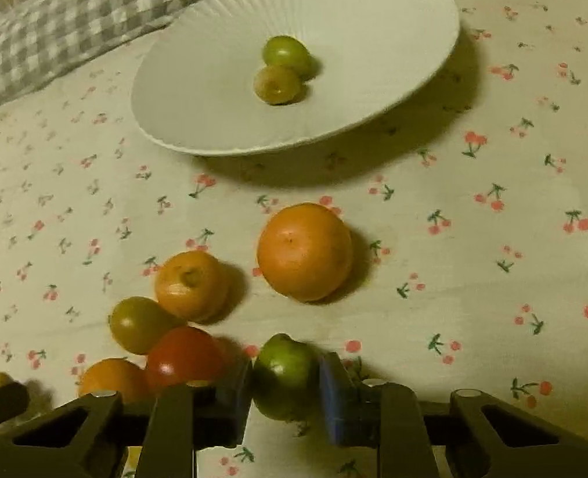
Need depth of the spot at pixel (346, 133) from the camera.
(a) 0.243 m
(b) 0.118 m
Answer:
(a)
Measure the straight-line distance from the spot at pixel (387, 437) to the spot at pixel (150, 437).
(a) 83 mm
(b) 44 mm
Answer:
(b)
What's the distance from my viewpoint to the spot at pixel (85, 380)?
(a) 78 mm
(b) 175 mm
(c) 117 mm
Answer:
(b)
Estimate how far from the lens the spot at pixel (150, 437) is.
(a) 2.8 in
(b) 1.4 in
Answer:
(a)
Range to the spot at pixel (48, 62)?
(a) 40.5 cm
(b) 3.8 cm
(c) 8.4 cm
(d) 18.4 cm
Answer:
(a)
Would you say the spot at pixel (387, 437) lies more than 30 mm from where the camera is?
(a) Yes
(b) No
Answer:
(a)
